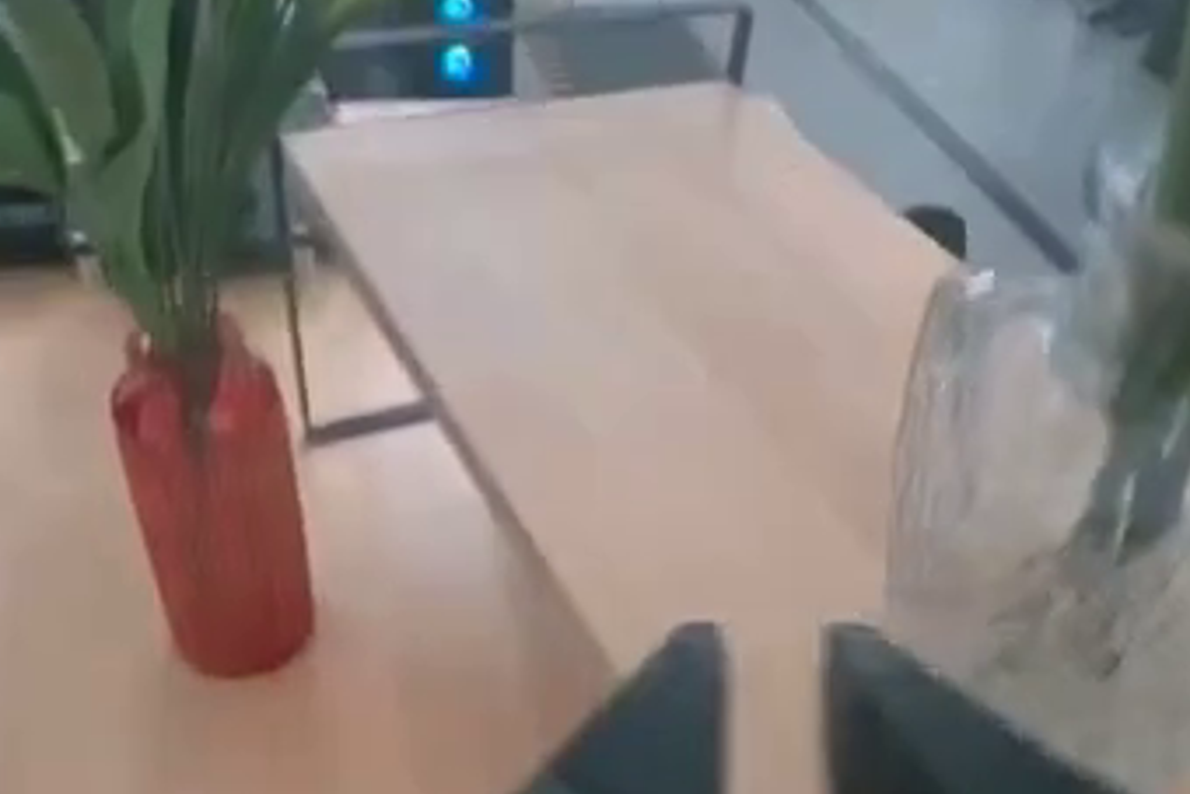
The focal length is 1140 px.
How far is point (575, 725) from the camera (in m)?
0.42
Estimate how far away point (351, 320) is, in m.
0.59
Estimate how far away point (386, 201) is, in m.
0.39
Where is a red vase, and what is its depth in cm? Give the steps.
Location: (211, 477)
Endpoints: (139, 516), (294, 485)
Apparent span = sqrt((294 - 139)**2 + (516 - 485)**2) = 158 px
Physical span ~ 5.0 cm
Depth = focal length * physical span / apparent span = 1140 * 5.0 / 158 = 36.1 cm
